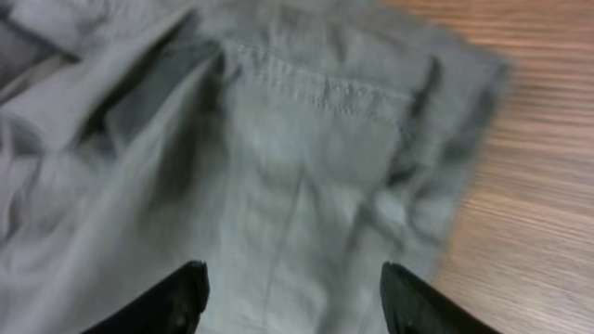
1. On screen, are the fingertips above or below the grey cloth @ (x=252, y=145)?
The fingertips appear below the grey cloth @ (x=252, y=145) in the image.
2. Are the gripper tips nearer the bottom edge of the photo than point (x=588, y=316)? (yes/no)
No.
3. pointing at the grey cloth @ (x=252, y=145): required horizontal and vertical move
Just 21 millimetres left and 17 millimetres up.
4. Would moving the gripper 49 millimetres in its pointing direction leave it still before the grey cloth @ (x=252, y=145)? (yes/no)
Yes.
